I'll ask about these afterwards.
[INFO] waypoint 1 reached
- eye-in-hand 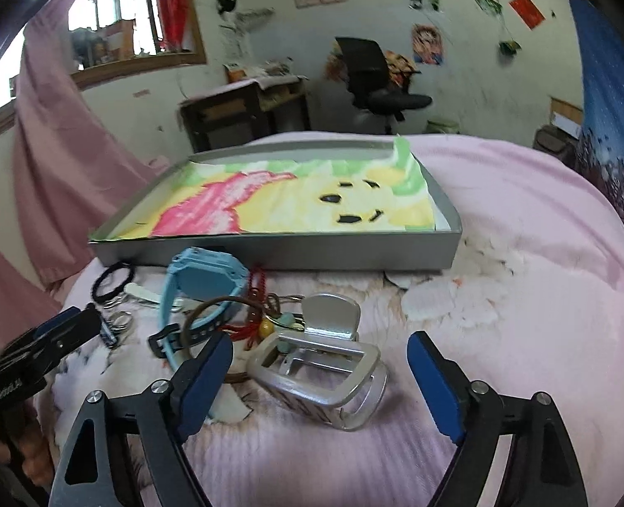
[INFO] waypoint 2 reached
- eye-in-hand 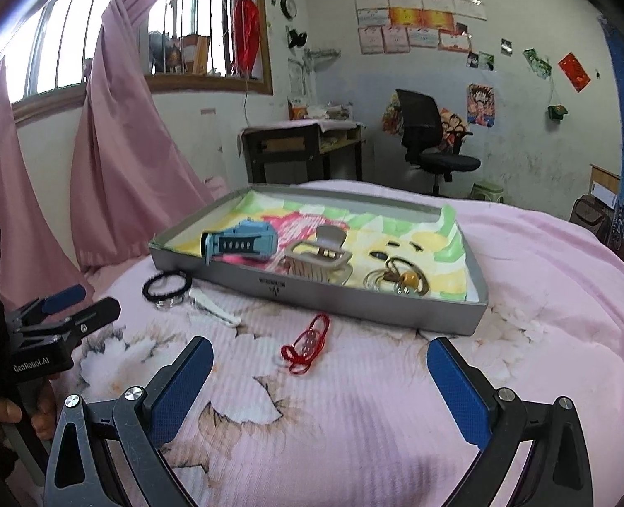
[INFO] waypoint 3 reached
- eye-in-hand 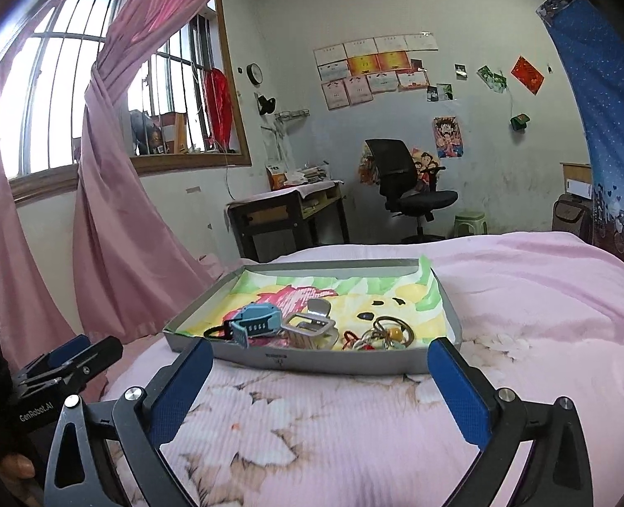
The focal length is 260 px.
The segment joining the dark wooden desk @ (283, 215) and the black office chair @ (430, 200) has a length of 1.044 m.
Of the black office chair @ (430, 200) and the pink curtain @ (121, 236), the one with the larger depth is the black office chair.
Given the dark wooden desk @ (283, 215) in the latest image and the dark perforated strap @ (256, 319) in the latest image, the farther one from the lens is the dark wooden desk.
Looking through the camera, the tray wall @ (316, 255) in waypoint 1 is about 0.174 m away.
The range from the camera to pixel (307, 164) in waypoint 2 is 1.117 m.
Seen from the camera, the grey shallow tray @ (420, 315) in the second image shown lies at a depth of 0.185 m.
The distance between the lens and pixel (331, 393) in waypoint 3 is 0.208 m.
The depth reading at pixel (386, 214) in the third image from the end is 0.239 m.
